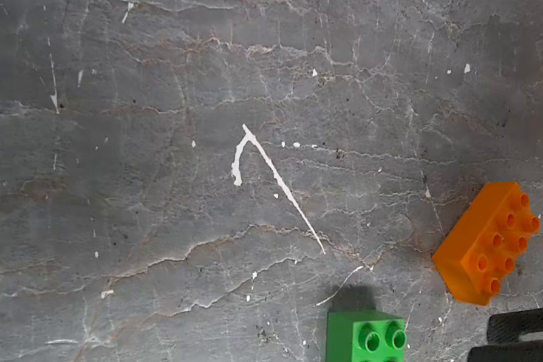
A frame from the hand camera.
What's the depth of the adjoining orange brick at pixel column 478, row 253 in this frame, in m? The camera is 0.216 metres from the adjoining orange brick at pixel column 478, row 253.
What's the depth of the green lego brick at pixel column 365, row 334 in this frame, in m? The camera is 0.180 metres from the green lego brick at pixel column 365, row 334.
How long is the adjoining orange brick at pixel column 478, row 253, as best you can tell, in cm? It comes to about 6.6 centimetres.
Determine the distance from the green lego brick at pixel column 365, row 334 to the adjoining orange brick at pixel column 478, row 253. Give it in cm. The distance is about 8.4 centimetres.
